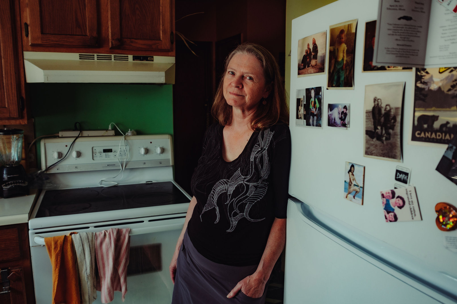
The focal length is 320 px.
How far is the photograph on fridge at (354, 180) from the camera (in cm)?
65.0
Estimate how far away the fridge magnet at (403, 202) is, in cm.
54.7
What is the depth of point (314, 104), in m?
0.787
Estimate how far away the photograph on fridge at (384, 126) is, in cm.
57.2
